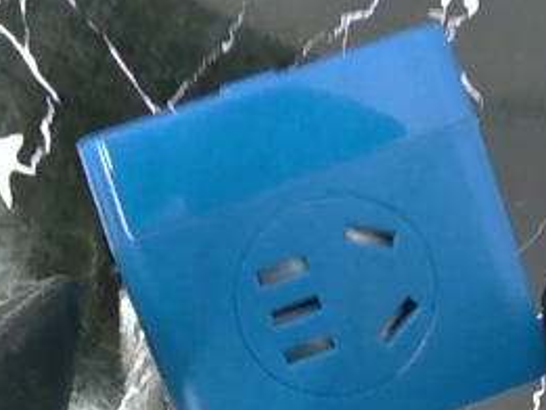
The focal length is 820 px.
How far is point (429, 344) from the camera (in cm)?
12.5
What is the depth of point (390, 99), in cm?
12.3
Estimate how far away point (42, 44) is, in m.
0.174
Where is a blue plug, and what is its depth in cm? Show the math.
Location: (306, 222)
Edge pixels: (140, 324), (498, 194)
Size in the image = √((498 - 140)² + (324 - 194)²) = 381 px
Actual size ≈ 5.7 cm
Distance = focal length · actual size / size in the image = 820 · 5.7 / 381 = 12.3 cm
